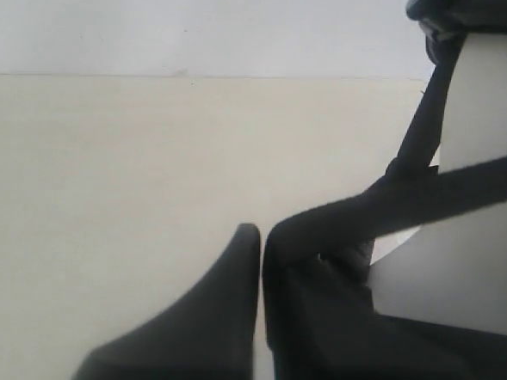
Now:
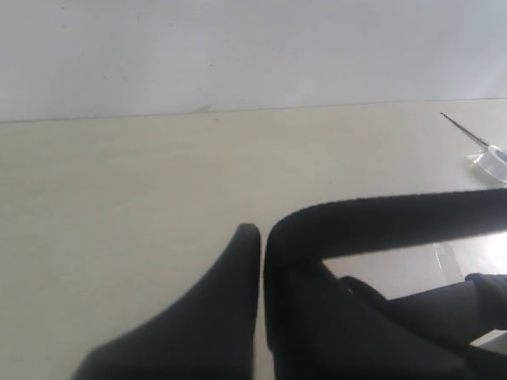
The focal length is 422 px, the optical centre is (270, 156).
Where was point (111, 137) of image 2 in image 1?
[88, 93]
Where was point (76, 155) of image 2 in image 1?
[53, 106]
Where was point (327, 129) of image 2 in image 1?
[303, 99]
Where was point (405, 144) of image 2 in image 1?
[380, 118]
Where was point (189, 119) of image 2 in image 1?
[167, 81]
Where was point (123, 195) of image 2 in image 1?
[95, 144]
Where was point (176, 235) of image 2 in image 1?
[142, 182]
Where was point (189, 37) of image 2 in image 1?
[165, 1]
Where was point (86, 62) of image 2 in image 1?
[64, 20]
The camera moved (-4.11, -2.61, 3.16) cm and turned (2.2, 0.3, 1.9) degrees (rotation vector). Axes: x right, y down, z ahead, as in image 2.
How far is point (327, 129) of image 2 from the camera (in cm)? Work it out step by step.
Match in image 1: (303, 99)
Lens distortion: small
With the camera's turn undone = (303, 99) rotated by (-2.2, -0.3, -1.9) degrees = (299, 114)
Disparity in x = 299 − 327 = -28 px
Pixels from centre = 299 − 270 = 29 px
Depth = (focal length × move right − pixels from centre × move ahead) / disparity = (422 × (-4.11) − 29 × 3.16) / (-28) = (-1734.42 − 91.64) / (-28) = -1826.06 / (-28) = 65.2 cm
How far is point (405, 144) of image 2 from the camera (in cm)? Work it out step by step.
Match in image 1: (380, 118)
Lens distortion: small
With the camera's turn undone = (380, 118) rotated by (-2.2, -0.3, -1.9) degrees = (376, 131)
Disparity in x = 376 − 405 = -29 px
Pixels from centre = 376 − 270 = 106 px
Depth = (focal length × move right − pixels from centre × move ahead) / disparity = (422 × (-4.11) − 106 × 3.16) / (-29) = (-1734.42 − 334.96) / (-29) = -2069.38 / (-29) = 71.4 cm
